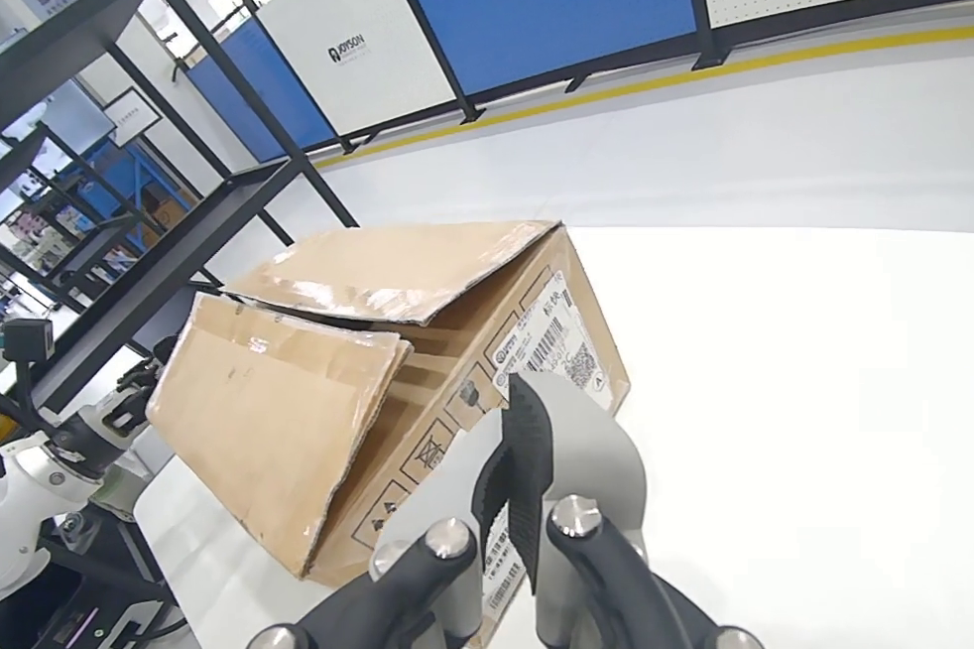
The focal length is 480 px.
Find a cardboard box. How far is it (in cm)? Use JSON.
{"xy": [314, 400], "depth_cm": 24.7}
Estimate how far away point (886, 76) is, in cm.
148.3
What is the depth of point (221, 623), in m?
0.44
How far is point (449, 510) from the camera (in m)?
0.09
